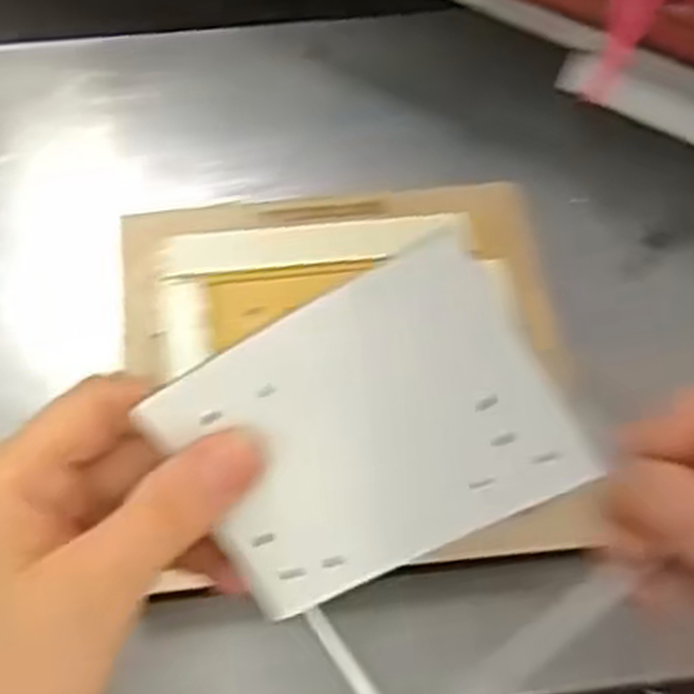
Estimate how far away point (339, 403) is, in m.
0.28
